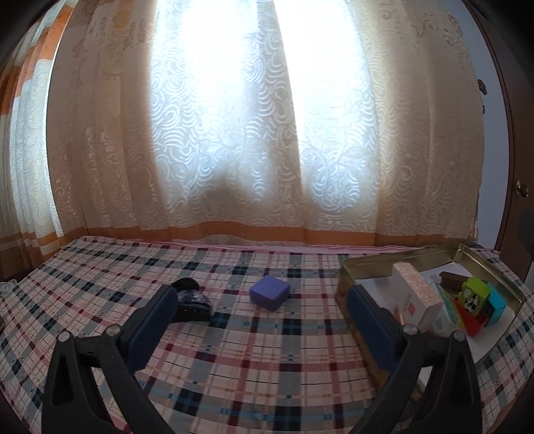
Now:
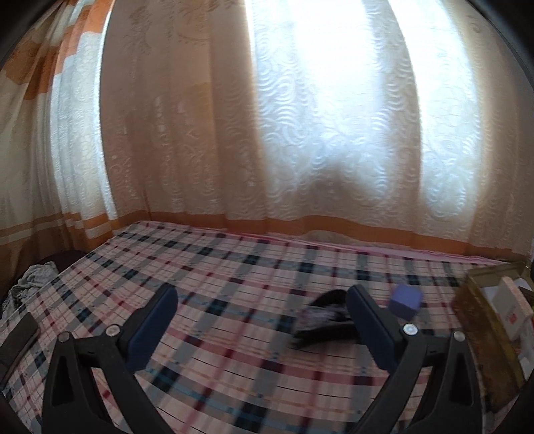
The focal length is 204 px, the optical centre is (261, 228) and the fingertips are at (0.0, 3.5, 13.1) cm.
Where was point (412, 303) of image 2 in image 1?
[273, 294]
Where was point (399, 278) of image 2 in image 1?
[278, 272]
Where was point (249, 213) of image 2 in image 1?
[155, 223]
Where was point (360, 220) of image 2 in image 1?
[247, 222]
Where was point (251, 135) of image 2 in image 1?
[148, 158]
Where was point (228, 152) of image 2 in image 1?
[133, 174]
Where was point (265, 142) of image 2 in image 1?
[157, 162]
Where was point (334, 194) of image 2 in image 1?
[224, 201]
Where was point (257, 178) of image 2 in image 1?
[156, 193]
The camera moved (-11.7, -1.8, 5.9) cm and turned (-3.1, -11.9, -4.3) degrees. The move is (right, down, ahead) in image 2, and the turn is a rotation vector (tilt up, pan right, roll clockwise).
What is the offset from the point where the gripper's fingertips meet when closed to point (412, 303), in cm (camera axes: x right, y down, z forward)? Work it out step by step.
In image 1: (273, 294)
Lens distortion: too large to triangulate
Depth by eye: about 17.3 cm
Right of the camera: about 17.2 cm
Down from the camera: about 8.6 cm
From the fingertips = (right, down, depth) - fingertips = (17.2, 8.6, 17.3) - (0.0, 3.5, 13.1) = (17.2, 5.1, 4.2) cm
Is that point where the fingertips would close? no
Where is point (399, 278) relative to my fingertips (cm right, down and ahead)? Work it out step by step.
In image 1: (278, 272)
Lens distortion: too large to triangulate
Depth by eye: about 24.2 cm
Right of the camera: about 20.3 cm
Down from the camera: about 7.3 cm
From the fingertips = (right, down, depth) - fingertips = (20.3, 7.3, 24.2) - (0.0, 3.5, 13.1) = (20.3, 3.8, 11.1) cm
Is that point where the fingertips would close? no
